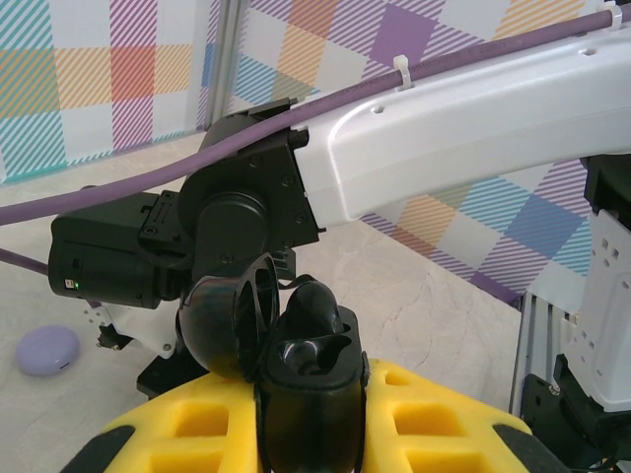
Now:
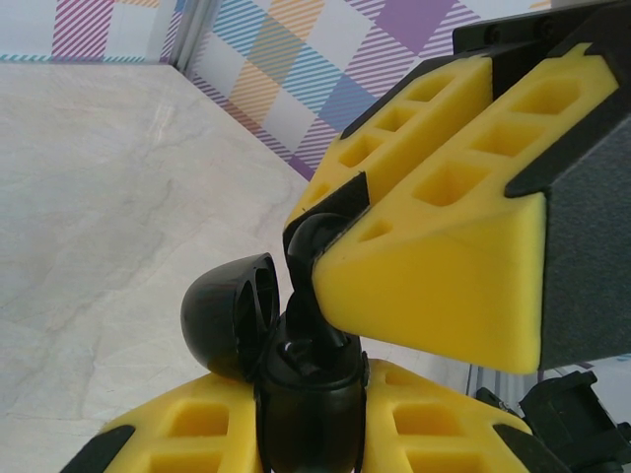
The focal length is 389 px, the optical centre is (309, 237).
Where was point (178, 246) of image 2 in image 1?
hidden
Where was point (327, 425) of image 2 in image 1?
moved
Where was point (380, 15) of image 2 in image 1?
[373, 49]
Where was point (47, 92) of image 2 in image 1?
[114, 180]
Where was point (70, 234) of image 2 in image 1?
hidden
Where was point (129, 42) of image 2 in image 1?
[170, 122]
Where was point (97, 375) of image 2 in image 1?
hidden
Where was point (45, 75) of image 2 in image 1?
[111, 167]
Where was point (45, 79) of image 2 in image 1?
[112, 170]
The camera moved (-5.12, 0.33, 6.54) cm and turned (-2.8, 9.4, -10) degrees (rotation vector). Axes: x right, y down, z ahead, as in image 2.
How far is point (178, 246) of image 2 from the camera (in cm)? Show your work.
Match in image 1: hidden, so can't triangulate
Depth by eye ≈ 41.6 cm
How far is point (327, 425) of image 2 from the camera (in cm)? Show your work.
Match in image 1: it moved, so can't triangulate
Depth by eye ≈ 6.6 cm
